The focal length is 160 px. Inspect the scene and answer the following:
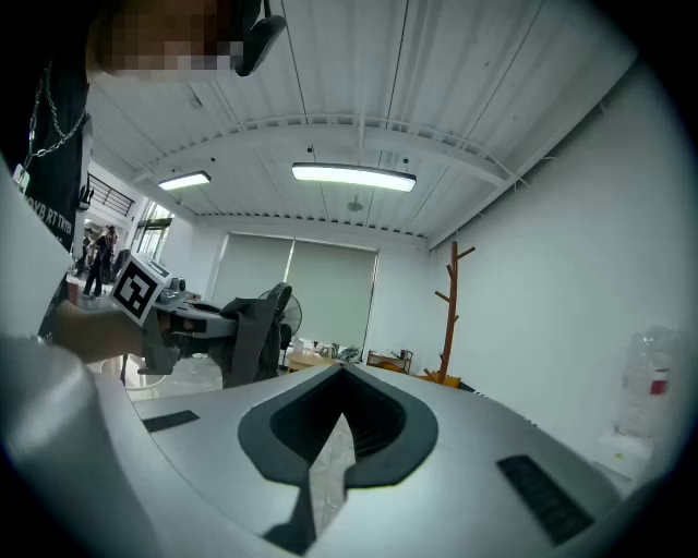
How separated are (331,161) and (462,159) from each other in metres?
1.340

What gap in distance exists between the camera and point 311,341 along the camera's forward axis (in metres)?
2.880

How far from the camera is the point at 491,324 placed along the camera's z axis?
53.31 inches

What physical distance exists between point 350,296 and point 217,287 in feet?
9.469

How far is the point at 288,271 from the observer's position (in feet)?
10.194

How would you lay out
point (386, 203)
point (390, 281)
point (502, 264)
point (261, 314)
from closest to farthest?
point (261, 314), point (502, 264), point (386, 203), point (390, 281)

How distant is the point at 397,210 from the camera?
7.734 feet

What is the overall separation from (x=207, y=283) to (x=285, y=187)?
260.3cm

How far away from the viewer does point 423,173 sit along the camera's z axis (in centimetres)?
156.5

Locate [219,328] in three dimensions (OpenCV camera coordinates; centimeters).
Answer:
(-18.2, 6.7, 19.4)

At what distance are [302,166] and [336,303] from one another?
2.253 meters

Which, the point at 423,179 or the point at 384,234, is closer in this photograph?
the point at 423,179

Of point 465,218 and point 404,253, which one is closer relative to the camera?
point 465,218

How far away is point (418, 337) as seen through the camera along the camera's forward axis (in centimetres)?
270.8

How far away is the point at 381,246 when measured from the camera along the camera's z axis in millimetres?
3055

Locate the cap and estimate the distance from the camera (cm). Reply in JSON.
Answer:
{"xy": [259, 328], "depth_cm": 21.9}

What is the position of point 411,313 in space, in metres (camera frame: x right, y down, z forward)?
(1.117, 0.579, 2.803)

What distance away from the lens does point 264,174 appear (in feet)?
6.075
